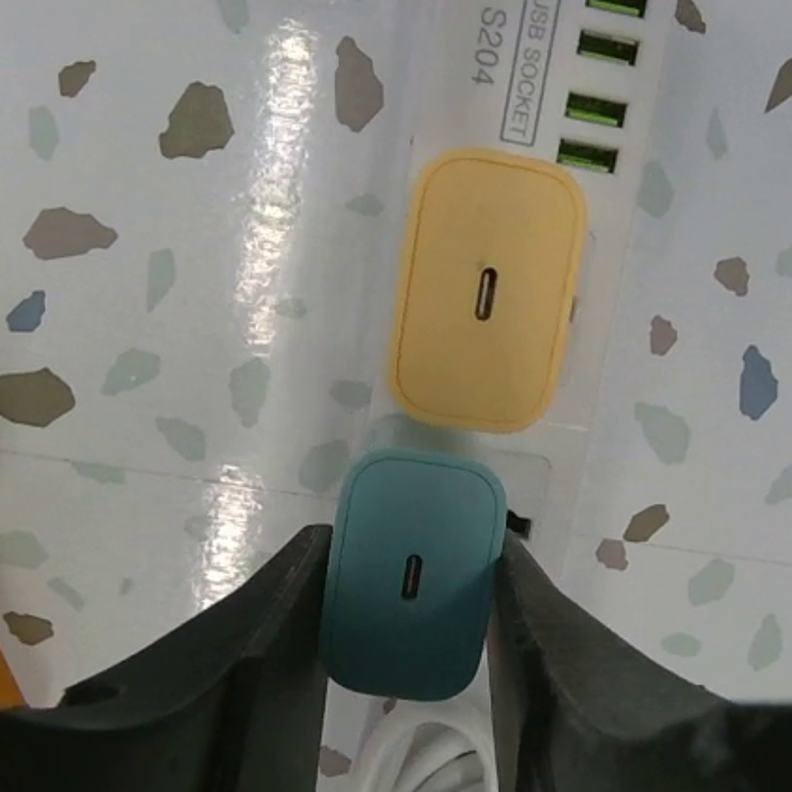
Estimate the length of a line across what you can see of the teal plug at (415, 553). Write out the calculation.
True size: about 4.2 cm
Opposite edges: (391, 697), (432, 452)
Apparent size = sqrt((432 - 391)^2 + (697 - 452)^2) = 248 px
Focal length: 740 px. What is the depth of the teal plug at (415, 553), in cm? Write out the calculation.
Depth = focal length * true size / apparent size = 740 * 4.2 / 248 = 12.5 cm
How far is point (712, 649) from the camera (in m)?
0.21
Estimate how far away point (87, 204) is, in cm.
17.2
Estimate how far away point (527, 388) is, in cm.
11.6
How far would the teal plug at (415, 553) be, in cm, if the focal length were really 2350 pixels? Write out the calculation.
Depth = focal length * true size / apparent size = 2350 * 4.2 / 248 = 39.8 cm
